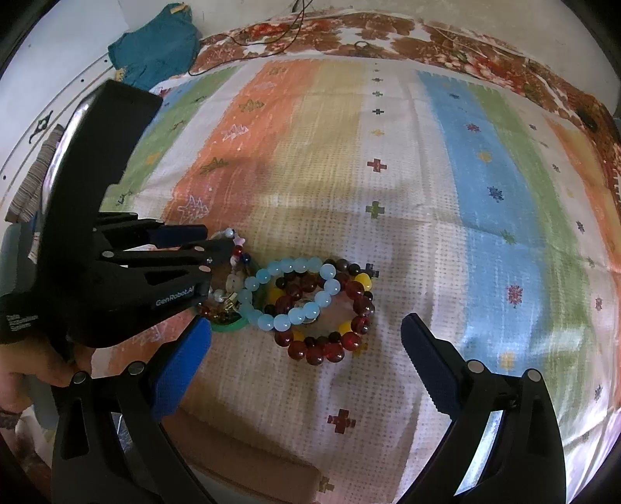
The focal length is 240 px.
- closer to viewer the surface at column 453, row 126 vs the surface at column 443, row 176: The surface at column 443, row 176
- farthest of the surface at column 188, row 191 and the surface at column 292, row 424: The surface at column 188, row 191
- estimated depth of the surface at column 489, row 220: 18.7 cm
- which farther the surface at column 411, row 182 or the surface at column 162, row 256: The surface at column 411, row 182
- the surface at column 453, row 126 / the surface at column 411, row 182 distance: 15.0 cm
